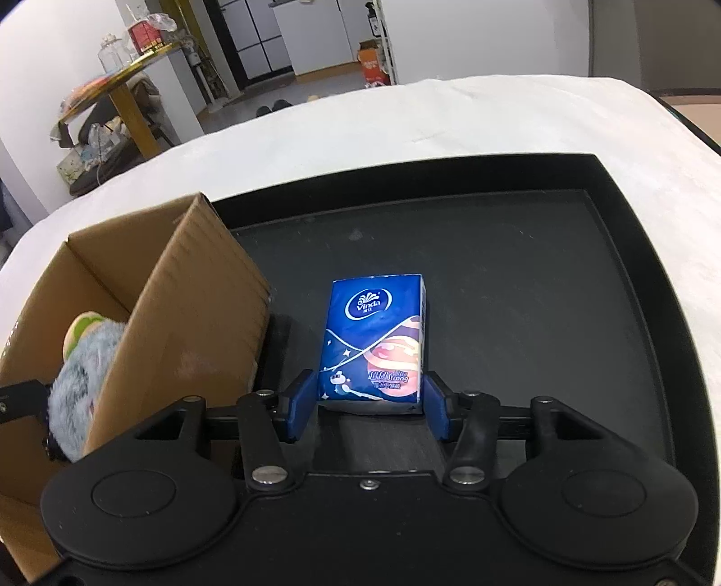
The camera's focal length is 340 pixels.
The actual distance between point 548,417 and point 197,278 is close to 14.3cm.
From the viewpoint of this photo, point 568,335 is 16.0cm away.
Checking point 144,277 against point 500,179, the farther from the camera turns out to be point 500,179.
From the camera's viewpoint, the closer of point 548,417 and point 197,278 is point 548,417.
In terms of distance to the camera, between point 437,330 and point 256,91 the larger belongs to point 256,91.
